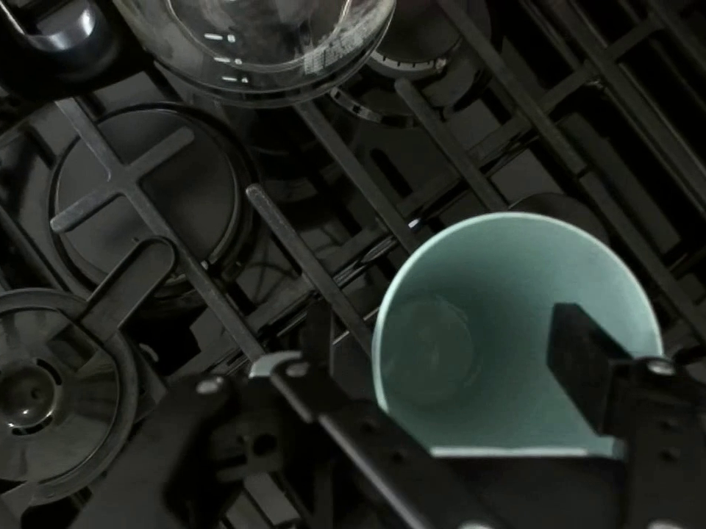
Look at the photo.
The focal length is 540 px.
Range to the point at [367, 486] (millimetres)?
83 mm

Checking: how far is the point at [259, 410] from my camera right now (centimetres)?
11.4 cm

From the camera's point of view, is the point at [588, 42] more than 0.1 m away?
Yes

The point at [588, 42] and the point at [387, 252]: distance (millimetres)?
179 mm

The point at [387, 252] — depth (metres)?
0.324 m

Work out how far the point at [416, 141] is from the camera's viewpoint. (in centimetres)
35.4 cm

